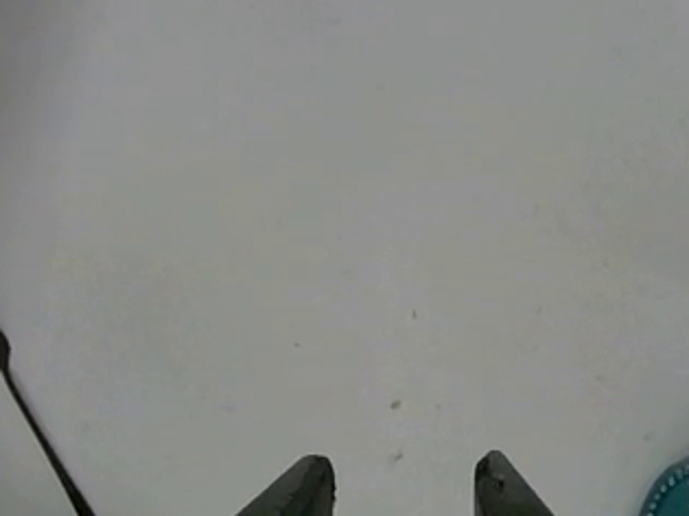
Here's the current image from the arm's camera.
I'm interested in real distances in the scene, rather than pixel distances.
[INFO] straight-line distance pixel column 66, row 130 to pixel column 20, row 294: 11.5 cm
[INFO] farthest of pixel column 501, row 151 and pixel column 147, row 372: Pixel column 147, row 372
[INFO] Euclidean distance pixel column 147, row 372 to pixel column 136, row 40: 21.9 cm
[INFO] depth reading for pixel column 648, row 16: 41.1 cm
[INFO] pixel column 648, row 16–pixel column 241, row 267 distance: 25.6 cm
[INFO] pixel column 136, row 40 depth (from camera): 59.5 cm
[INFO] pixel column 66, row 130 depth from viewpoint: 61.3 cm
